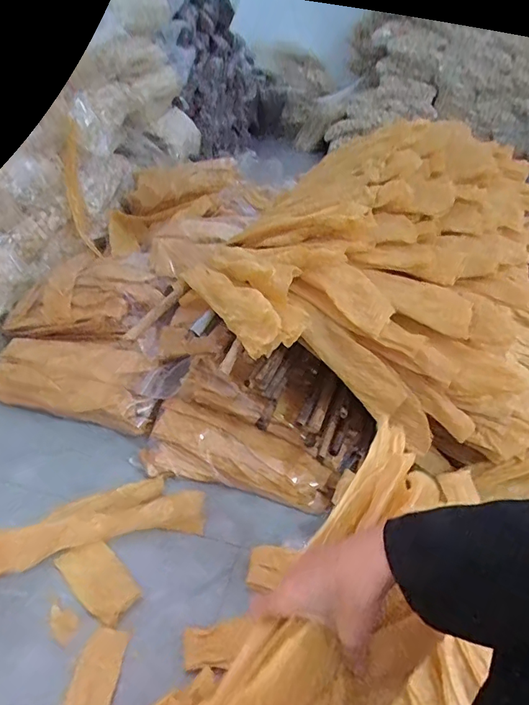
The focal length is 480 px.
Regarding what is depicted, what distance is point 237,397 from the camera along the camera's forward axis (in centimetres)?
90.3

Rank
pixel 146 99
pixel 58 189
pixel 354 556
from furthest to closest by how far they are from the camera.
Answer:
pixel 146 99
pixel 58 189
pixel 354 556

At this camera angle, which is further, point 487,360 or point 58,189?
point 58,189

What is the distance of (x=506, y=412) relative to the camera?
82.4 cm

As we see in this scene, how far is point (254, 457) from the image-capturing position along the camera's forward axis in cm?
87.8

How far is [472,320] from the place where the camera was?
0.758m

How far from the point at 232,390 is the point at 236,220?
522 millimetres

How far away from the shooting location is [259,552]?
77.7cm

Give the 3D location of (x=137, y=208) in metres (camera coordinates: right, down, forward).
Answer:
(-0.392, -0.443, 1.469)

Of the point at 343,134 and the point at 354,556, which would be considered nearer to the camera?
the point at 354,556

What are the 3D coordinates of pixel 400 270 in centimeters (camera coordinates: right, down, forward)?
(22.9, -13.8, 80.1)

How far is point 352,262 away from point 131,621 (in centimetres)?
64.3

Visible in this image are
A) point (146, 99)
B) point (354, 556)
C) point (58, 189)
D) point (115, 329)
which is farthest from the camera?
point (146, 99)

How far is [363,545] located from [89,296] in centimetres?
84.5

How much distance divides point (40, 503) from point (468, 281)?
851mm

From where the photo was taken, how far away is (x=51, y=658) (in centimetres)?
66.7

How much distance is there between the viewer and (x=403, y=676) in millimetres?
403

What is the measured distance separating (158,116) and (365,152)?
883 mm

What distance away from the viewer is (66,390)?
38.51 inches

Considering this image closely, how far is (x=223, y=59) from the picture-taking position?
2206 mm

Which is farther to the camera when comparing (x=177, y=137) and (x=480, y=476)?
(x=177, y=137)

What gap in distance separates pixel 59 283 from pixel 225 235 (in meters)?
0.395

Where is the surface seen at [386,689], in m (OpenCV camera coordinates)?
(0.103, 0.284, 0.402)
